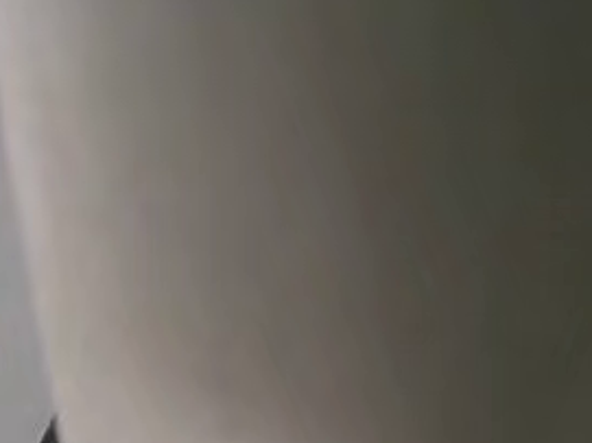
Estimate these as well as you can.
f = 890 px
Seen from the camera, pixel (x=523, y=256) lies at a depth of 53 millimetres.
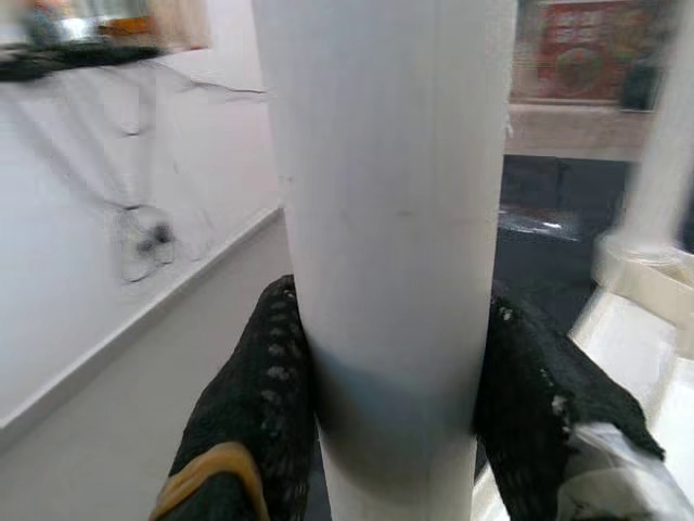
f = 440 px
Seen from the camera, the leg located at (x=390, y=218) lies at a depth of 58 millimetres.
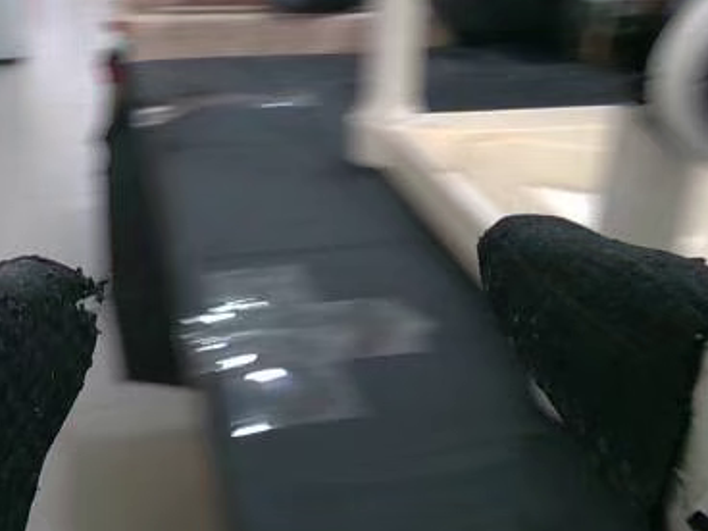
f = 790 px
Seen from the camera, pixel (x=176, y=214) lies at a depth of 547 millimetres.
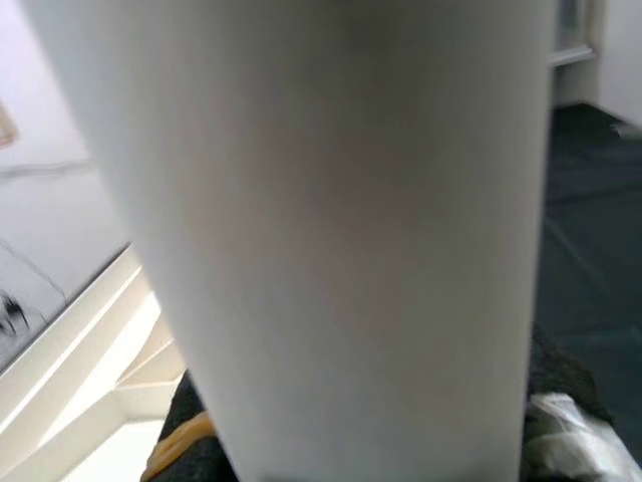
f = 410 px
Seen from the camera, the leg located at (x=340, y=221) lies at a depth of 49 millimetres.
